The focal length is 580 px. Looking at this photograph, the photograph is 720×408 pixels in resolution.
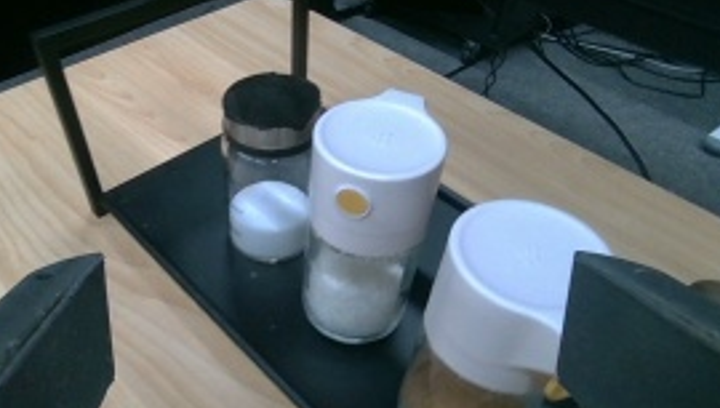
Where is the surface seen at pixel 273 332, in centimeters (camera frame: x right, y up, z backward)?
(-5.1, -7.5, -33.2)

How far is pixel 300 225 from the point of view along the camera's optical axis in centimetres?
35.9

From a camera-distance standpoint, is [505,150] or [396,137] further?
[505,150]

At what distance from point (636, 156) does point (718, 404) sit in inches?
65.21

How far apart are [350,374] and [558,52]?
1.863 metres

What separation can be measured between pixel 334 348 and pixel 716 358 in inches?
10.63

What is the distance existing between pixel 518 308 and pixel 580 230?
0.049 m

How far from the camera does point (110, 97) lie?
0.513 metres

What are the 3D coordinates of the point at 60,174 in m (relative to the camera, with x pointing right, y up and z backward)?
(-0.237, 0.024, -0.432)

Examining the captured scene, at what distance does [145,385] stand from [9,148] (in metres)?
0.265

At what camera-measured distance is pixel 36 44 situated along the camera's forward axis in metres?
0.308

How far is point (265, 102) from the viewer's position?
1.035ft

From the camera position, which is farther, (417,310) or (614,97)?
(614,97)

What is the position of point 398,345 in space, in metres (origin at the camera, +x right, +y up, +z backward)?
(0.022, -0.082, -0.335)

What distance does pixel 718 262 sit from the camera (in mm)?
435

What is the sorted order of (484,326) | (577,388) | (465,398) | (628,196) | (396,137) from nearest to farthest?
(577,388), (484,326), (465,398), (396,137), (628,196)

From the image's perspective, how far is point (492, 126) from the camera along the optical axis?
1.745ft

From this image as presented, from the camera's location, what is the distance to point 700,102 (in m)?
1.813

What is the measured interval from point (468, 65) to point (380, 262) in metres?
1.649

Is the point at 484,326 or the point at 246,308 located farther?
the point at 246,308

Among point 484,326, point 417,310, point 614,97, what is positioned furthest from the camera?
point 614,97

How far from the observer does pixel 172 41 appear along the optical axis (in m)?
0.596

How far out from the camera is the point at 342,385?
0.311 metres
